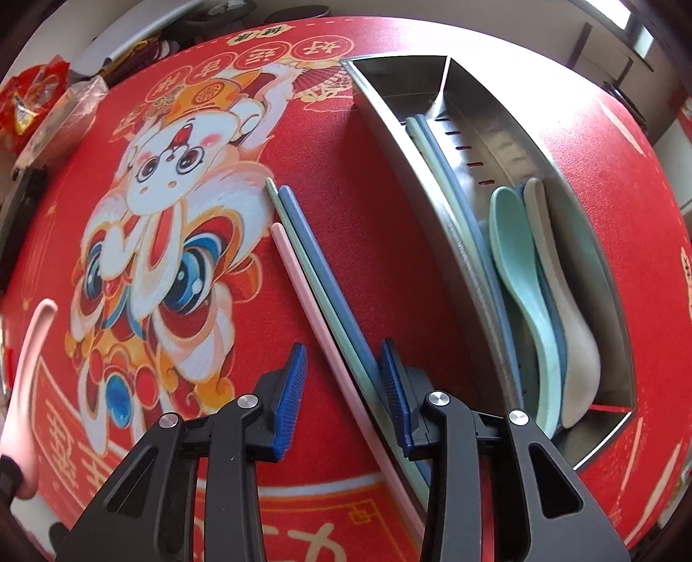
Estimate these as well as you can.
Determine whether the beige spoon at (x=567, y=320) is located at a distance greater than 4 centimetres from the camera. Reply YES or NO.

YES

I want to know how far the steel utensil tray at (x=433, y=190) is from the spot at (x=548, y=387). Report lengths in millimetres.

~110 millimetres

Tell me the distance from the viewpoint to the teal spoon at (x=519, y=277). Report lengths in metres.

~0.116 metres

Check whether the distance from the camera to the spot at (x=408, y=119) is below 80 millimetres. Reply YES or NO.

NO

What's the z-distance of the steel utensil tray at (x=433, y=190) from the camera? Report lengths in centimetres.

~10.3 centimetres

